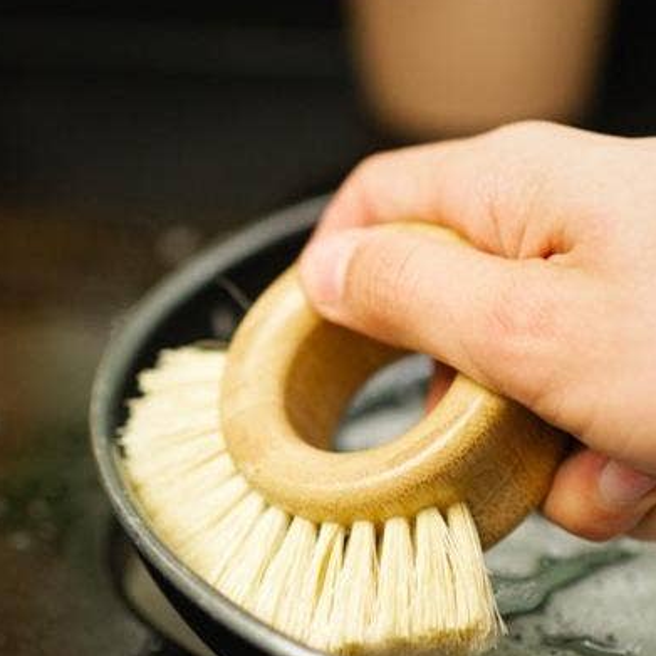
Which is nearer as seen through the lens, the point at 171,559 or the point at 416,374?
the point at 171,559

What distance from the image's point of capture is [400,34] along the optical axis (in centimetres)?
86

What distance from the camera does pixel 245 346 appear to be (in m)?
0.48

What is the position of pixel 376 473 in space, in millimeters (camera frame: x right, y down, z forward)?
(14, 41, 416)

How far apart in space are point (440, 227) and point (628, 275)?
0.09 metres

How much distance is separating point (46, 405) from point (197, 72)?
15.6 inches

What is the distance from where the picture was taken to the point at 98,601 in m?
0.53

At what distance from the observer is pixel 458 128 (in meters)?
0.88

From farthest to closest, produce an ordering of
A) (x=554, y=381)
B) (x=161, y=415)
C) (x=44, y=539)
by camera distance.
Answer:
(x=44, y=539) → (x=161, y=415) → (x=554, y=381)

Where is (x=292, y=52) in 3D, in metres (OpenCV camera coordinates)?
(-0.02, -0.18, 0.99)

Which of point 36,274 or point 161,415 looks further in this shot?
point 36,274

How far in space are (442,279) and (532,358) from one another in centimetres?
5

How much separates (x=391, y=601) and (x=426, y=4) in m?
0.51

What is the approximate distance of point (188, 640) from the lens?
0.50 m

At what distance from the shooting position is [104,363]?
51 cm

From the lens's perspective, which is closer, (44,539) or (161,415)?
(161,415)

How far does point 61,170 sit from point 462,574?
1.79 feet

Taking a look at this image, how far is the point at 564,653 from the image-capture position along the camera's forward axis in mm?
457

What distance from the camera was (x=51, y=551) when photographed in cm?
56

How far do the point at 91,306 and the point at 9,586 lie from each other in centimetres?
23

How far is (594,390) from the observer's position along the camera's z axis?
0.39 meters

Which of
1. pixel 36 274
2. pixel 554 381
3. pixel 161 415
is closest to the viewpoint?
pixel 554 381

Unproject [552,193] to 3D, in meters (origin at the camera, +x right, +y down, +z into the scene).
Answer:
(0.07, -0.04, 0.43)
